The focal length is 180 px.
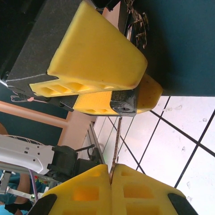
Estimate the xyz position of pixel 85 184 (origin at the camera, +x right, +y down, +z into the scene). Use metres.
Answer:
(-0.009, 0.031, 0.070)

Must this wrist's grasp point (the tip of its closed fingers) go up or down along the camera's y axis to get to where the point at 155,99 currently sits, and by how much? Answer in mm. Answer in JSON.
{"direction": "up", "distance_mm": 40}

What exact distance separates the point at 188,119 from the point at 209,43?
0.213 m

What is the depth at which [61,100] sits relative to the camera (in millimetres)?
139

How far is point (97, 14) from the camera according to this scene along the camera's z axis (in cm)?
7.3

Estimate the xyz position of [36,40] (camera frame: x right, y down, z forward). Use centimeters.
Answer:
(-3.5, -3.3, 8.7)

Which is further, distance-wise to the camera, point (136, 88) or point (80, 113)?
point (80, 113)

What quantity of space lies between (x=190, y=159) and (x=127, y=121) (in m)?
0.226

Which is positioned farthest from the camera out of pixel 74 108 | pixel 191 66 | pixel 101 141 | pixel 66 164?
pixel 101 141

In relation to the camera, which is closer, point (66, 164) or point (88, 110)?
point (88, 110)

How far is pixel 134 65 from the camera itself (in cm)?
7.4

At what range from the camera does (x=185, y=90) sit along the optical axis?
8.1cm

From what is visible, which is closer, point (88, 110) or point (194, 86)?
point (194, 86)

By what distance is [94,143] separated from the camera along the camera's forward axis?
0.632 metres

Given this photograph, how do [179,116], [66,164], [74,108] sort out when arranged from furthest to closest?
[66,164] > [179,116] > [74,108]

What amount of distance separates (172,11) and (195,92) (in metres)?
0.034

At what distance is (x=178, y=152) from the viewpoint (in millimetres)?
249

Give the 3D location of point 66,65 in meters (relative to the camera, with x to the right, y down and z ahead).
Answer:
(-0.017, -0.017, 0.073)

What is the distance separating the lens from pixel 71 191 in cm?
6.7

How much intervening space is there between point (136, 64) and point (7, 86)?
0.245ft

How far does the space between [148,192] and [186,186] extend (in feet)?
0.606

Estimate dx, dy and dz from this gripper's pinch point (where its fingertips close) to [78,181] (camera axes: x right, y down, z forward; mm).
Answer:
(-14, -5, -21)

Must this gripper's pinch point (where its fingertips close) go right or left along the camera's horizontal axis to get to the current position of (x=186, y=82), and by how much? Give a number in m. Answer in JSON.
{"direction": "right", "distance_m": 0.033}

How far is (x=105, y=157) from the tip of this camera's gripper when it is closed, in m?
0.430

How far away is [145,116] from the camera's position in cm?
36.4

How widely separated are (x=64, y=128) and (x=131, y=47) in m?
0.756

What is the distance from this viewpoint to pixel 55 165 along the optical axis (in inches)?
17.55
